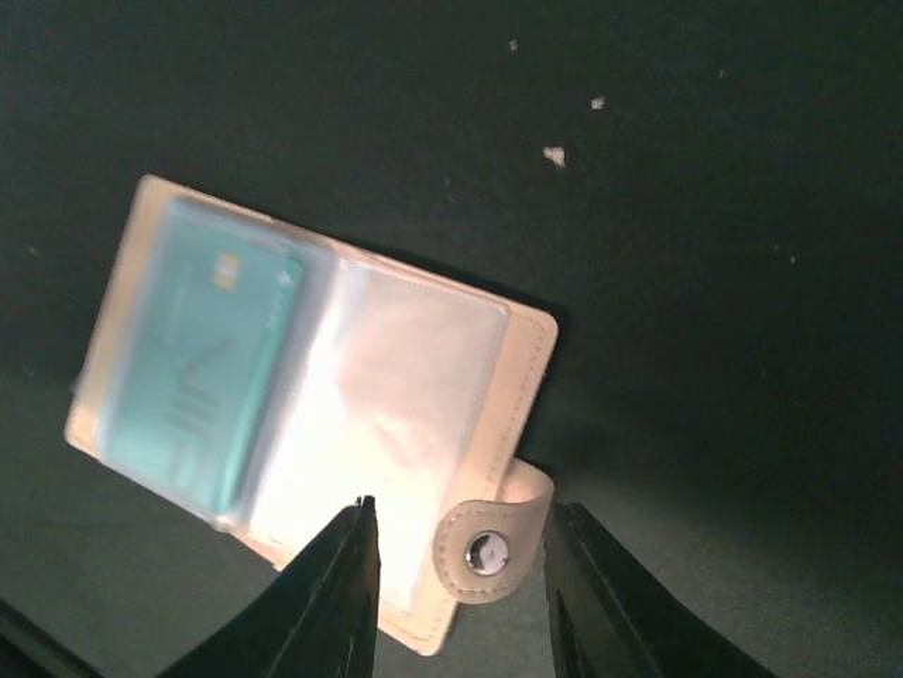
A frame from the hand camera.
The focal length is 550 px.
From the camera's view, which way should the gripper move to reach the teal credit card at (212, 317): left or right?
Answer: left
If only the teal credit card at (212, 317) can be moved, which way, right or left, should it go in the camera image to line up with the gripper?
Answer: right
